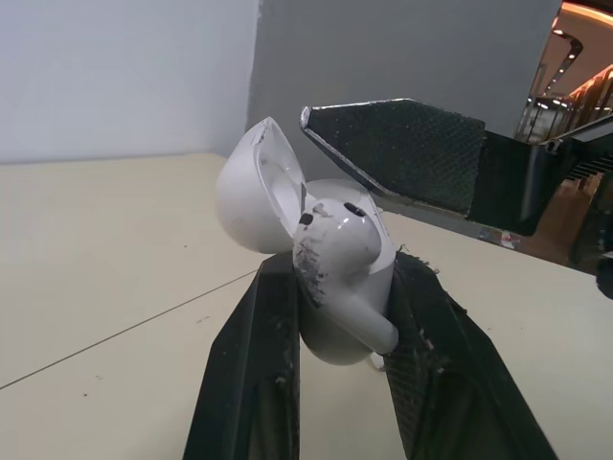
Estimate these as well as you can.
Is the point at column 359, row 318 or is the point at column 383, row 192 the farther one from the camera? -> The point at column 383, row 192.
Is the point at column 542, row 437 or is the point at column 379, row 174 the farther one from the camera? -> The point at column 379, row 174.
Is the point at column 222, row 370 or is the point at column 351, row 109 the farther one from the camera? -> The point at column 351, row 109.
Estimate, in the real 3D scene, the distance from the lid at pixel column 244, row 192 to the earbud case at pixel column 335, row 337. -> About 3.3 cm apart.
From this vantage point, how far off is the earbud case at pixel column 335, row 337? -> It's about 7.4 cm away.
